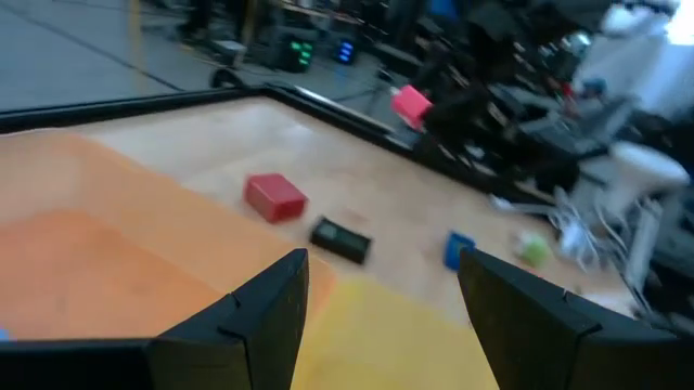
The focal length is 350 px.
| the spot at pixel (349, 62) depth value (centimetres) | 597.4 |
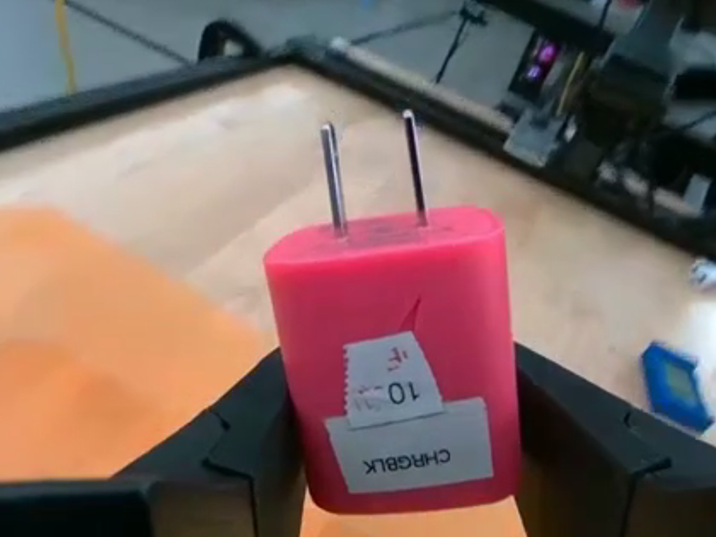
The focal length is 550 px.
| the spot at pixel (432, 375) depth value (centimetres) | 7.6 |
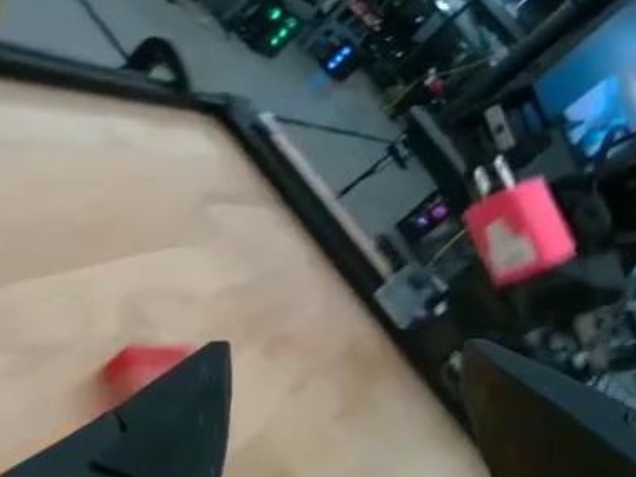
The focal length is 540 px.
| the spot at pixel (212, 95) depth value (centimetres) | 62.3 |
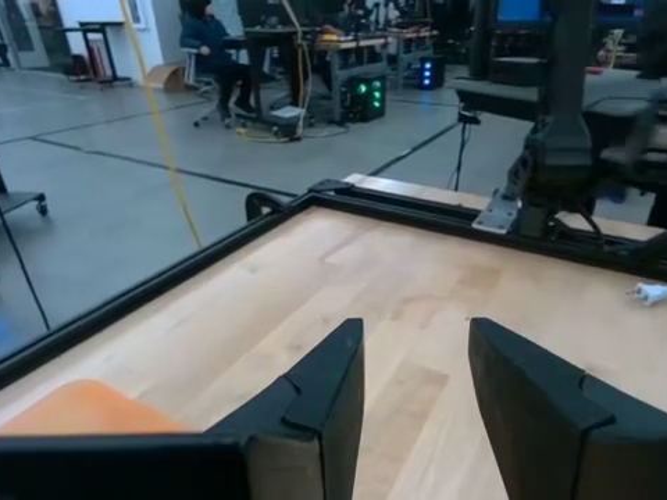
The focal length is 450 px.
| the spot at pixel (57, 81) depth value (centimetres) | 638.4 |
